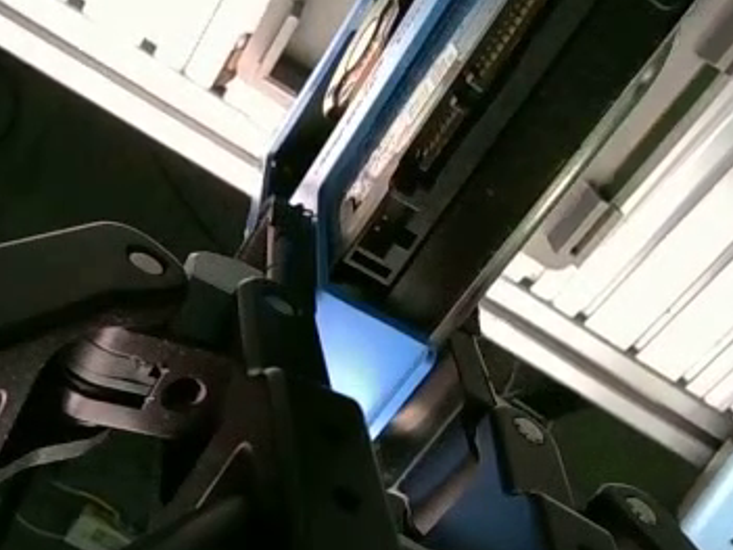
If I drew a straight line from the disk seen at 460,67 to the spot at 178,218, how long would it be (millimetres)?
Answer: 1212 mm
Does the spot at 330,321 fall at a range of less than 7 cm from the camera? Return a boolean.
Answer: False
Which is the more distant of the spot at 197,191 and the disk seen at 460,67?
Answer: The spot at 197,191
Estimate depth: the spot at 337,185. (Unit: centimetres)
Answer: 16 cm
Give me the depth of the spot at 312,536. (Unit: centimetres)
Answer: 8 cm
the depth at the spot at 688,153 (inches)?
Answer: 17 in
